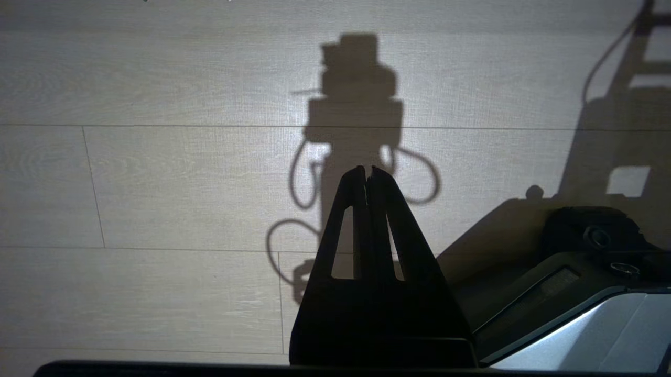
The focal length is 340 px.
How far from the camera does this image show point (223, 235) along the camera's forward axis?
0.54m

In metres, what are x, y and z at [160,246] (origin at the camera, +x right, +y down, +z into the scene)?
(-0.285, 0.087, 0.551)

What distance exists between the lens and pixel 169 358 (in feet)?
2.00

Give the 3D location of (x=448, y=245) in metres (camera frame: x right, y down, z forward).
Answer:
(0.178, 0.083, 0.537)

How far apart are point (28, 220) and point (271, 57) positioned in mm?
477

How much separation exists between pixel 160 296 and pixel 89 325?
0.501ft

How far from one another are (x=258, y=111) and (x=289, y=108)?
0.05m

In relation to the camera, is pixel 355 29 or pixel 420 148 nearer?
pixel 355 29

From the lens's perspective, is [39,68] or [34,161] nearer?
[39,68]

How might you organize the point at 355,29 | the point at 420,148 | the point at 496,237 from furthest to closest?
the point at 496,237 > the point at 420,148 > the point at 355,29

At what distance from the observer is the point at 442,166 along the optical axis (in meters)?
0.51

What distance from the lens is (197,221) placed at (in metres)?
0.54

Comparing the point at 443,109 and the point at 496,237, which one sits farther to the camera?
the point at 496,237

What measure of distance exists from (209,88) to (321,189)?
215mm

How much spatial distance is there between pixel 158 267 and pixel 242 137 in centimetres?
26.6

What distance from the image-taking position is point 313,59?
1.538ft

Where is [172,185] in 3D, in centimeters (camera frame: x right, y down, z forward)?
(-25.1, -1.3, 52.2)

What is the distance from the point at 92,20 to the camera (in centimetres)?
46.1

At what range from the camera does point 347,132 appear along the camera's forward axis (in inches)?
19.47

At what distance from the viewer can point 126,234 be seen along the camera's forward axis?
0.55 metres

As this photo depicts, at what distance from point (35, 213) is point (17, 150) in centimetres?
10.2

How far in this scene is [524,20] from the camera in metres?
0.45

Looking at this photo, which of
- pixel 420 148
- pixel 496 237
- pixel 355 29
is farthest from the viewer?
pixel 496 237
